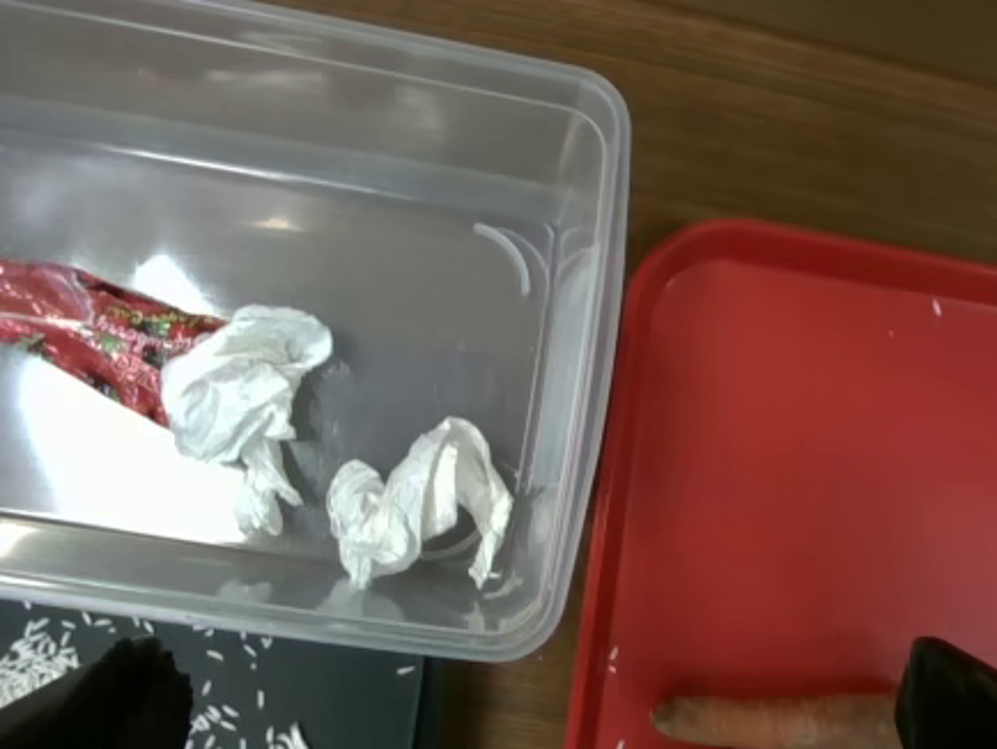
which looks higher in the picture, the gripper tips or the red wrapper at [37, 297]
the red wrapper at [37, 297]
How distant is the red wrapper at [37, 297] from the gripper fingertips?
292 millimetres
